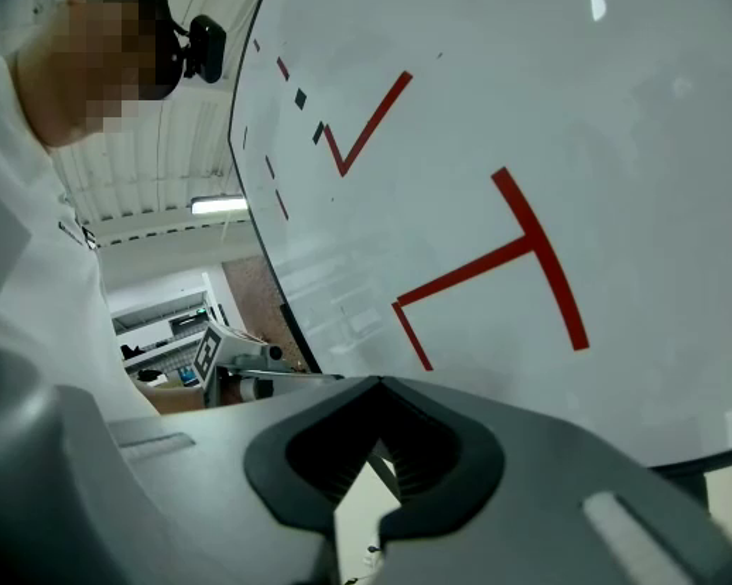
<question>How far from the camera would you say the point at x=252, y=344 is?
[1] 34.3 cm
[2] 48.9 cm
[3] 24.1 cm
[4] 16.9 cm</question>
<answer>3</answer>
<question>How do the point at x=253, y=294 and the point at x=386, y=363 compare, which is closer to the camera?
[1] the point at x=253, y=294
[2] the point at x=386, y=363</question>
<answer>2</answer>
<question>Has the point at x=253, y=318 got more than 800 cm of space between it and the camera?
[1] No
[2] Yes</question>
<answer>1</answer>
<question>which one closer to camera, the point at x=304, y=356 or the point at x=215, y=269?
[1] the point at x=215, y=269
[2] the point at x=304, y=356</question>
<answer>2</answer>
<question>Is distance camera to the point at x=370, y=136 smaller than 7 cm?
[1] No
[2] Yes</question>
<answer>1</answer>
